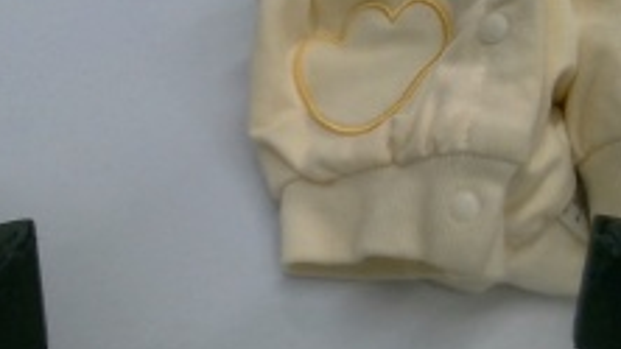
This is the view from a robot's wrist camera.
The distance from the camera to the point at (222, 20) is 316 millimetres.
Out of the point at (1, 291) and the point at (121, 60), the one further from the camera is the point at (121, 60).
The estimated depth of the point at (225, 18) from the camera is 318 millimetres.
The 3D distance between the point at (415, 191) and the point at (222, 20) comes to 168 millimetres.
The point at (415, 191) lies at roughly 195 millimetres from the camera.
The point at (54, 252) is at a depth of 219 millimetres.
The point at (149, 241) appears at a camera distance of 226 millimetres.
